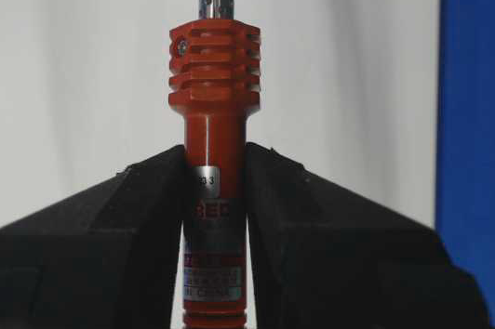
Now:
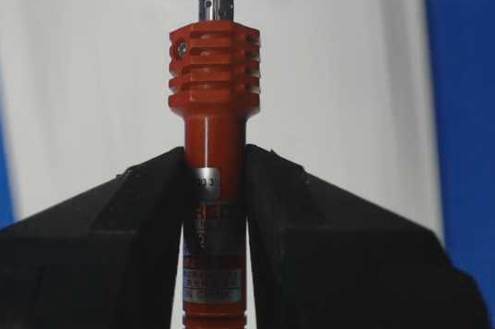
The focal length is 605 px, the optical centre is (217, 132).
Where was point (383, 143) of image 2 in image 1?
[382, 146]
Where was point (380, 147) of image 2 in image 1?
[378, 151]
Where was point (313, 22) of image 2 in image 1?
[307, 4]
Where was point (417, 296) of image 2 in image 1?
on the gripper
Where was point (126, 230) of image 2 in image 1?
on the gripper
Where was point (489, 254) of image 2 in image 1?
[492, 269]
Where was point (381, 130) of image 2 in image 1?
[380, 132]
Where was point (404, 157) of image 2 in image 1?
[405, 163]
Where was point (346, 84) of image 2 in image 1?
[343, 77]
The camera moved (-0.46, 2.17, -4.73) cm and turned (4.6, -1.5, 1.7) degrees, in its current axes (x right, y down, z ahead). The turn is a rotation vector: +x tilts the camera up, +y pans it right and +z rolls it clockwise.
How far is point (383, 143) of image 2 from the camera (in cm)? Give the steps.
Match in image 1: (382, 146)
Lens distortion: small
Without the rotation = (382, 146) rotated by (-4.6, 1.5, -1.7) degrees = (401, 190)
Parallax in y = 190 - 143 = 47 px
Pixels from centre = 190 - 132 = 58 px
Depth = (focal length * move down - pixels from centre * move ahead) / parallax = (605 * 2.17 - 58 * (-4.73)) / 47 = (1312.85 - (-274.34)) / 47 = 1587.19 / 47 = 33.8 cm
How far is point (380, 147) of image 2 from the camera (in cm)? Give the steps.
Match in image 1: (378, 151)
Lens distortion: small
Without the rotation = (378, 151) rotated by (-4.6, 1.5, -1.7) degrees = (397, 195)
Parallax in y = 195 - 147 = 48 px
Pixels from centre = 195 - 132 = 63 px
Depth = (focal length * move down - pixels from centre * move ahead) / parallax = (605 * 2.17 - 63 * (-4.73)) / 48 = (1312.85 - (-297.99)) / 48 = 1610.84 / 48 = 33.6 cm
